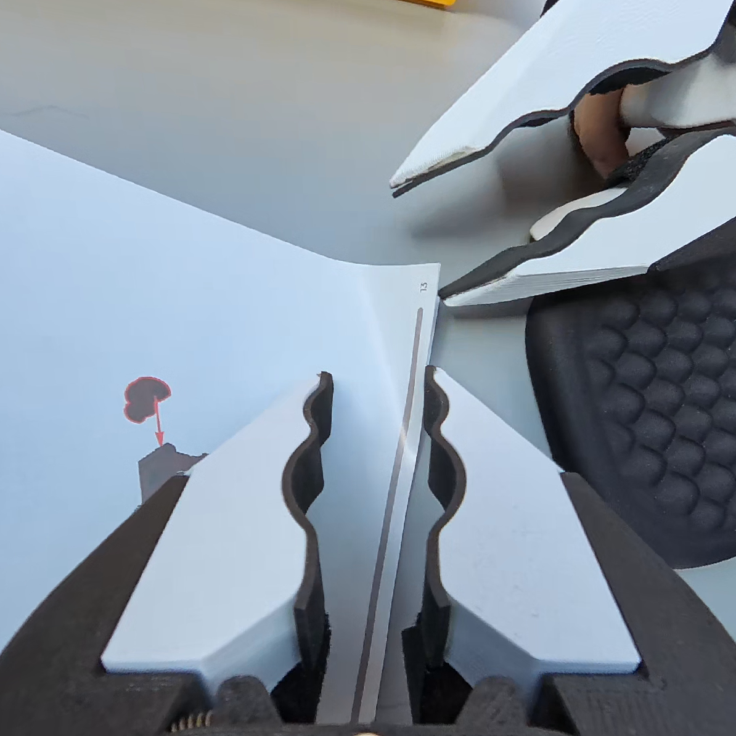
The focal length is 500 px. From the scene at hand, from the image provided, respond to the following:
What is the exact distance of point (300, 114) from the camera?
19.0cm

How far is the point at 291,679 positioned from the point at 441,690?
45 mm

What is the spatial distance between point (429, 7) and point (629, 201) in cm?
14.1

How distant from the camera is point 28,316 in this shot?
136mm

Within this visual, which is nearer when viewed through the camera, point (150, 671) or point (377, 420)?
point (150, 671)

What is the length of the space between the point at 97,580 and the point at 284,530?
28 millimetres

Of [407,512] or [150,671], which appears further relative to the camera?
[407,512]

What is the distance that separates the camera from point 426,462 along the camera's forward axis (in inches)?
6.33

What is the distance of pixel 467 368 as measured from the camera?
0.585 feet

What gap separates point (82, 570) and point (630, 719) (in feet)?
0.254

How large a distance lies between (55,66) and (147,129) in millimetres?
30

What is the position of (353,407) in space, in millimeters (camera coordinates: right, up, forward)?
(-4, -13, 158)

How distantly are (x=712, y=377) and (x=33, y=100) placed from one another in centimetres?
25.2

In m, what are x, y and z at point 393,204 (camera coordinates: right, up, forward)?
(0.010, 0.059, 0.191)

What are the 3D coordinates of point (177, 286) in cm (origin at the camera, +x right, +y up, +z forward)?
(-5.6, 2.3, 15.3)

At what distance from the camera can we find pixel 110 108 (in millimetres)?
165

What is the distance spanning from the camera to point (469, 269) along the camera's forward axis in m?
0.193

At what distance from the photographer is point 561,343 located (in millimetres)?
179

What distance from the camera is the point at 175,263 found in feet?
0.507

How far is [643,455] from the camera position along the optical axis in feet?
0.557
